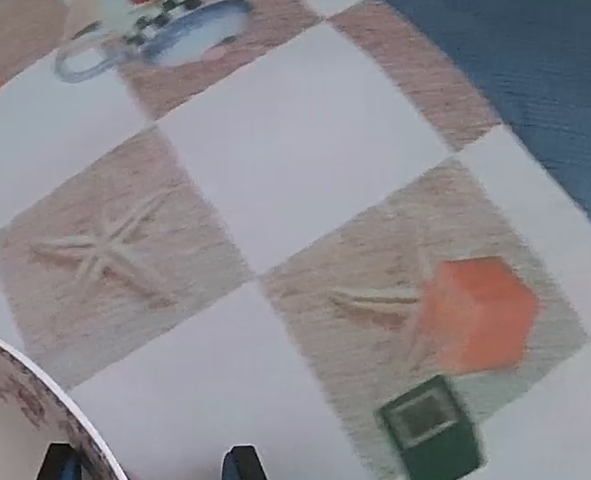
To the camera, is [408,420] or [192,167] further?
[192,167]

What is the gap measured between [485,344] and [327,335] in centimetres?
4.0

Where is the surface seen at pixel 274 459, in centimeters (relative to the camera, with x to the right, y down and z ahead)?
(-0.3, 5.2, 12.3)

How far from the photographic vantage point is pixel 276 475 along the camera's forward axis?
0.400 feet

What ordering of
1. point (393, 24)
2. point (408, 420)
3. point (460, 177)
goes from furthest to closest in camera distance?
point (393, 24)
point (460, 177)
point (408, 420)

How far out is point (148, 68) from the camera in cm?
17.4

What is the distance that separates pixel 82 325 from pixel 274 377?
0.056 m

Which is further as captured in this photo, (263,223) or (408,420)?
(263,223)

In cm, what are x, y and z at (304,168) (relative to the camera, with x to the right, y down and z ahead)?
(0.3, -2.0, 15.2)

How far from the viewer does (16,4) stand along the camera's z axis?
204 mm

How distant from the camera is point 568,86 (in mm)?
155

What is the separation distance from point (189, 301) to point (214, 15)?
104 mm

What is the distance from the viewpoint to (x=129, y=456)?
0.126 meters

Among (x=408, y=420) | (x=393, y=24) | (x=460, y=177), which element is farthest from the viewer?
(x=393, y=24)

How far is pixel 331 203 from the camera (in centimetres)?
14.7

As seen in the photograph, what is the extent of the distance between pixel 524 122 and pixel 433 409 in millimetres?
87

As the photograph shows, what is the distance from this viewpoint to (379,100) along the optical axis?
158 mm

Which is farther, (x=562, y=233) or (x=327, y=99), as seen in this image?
(x=327, y=99)

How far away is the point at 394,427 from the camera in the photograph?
12.4cm

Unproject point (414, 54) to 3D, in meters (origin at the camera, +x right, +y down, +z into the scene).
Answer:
(0.040, -0.058, 0.163)

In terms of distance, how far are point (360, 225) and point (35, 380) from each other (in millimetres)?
89

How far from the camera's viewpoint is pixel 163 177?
156 mm

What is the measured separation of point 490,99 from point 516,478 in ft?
0.341
